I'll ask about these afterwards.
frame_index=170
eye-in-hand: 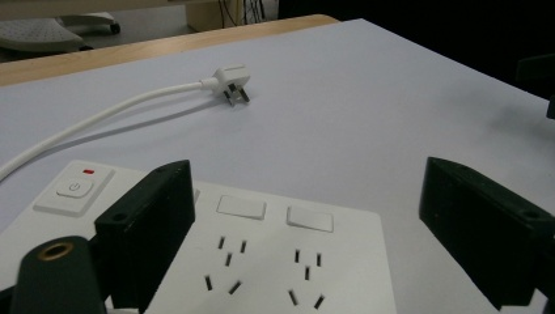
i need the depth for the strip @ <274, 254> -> It's about 0.161 m away.
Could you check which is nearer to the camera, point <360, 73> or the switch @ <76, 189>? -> Looks like the switch @ <76, 189>.
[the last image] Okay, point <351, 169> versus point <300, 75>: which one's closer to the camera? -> It's point <351, 169>.
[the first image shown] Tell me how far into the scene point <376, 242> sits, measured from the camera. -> Approximately 0.176 m.
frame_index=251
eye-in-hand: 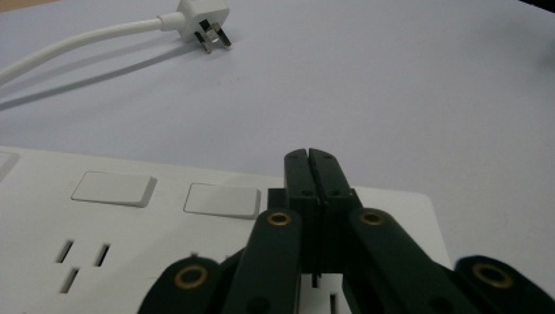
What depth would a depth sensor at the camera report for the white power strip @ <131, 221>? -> Depth: 0.107 m.
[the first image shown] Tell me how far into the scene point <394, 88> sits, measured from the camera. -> I'd estimate 0.379 m.
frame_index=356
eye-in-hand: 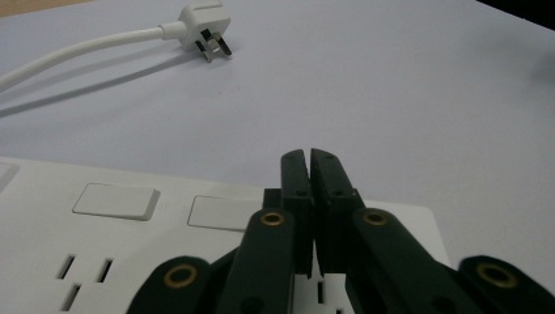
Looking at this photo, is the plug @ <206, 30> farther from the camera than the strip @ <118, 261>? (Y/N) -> Y
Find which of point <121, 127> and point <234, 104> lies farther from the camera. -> Looks like point <234, 104>.
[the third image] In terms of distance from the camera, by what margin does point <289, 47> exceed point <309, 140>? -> Around 0.071 m deeper.
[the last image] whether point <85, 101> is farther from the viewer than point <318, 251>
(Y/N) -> Y
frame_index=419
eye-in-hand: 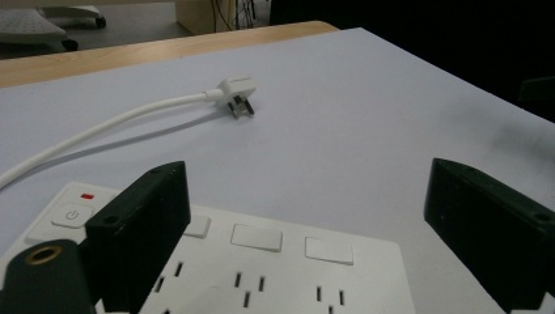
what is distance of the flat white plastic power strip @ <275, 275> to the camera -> 0.154 m.
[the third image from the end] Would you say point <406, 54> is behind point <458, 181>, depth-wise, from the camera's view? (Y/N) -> Y
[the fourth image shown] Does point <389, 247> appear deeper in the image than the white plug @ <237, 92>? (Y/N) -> N
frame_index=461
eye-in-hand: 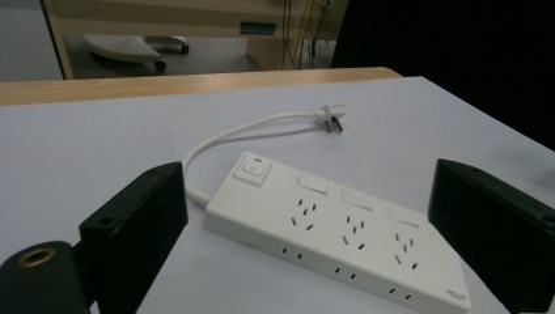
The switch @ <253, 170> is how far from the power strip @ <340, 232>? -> My estimate is 0.095 m.
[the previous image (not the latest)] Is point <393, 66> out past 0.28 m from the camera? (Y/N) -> Y
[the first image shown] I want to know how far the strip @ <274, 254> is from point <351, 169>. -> Just about 0.124 m.
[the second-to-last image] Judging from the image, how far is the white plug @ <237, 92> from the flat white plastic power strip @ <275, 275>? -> It's about 0.173 m.
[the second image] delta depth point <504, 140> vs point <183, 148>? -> Close to 0.034 m.
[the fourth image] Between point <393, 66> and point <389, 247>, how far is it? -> Around 0.366 m, point to point.
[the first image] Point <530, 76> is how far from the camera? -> It's 0.324 m away.
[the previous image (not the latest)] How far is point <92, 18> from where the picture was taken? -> Roughly 1.597 m.
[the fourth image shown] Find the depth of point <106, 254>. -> Looks like 0.063 m.
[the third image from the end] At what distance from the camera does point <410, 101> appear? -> Depth: 0.225 m.
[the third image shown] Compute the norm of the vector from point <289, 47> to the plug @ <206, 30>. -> Around 0.078 m.
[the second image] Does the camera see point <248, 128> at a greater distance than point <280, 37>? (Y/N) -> N
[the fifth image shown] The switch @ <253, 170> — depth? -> Looks like 0.265 m.
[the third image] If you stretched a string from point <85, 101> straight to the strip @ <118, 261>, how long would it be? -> About 0.127 m, straight-line.
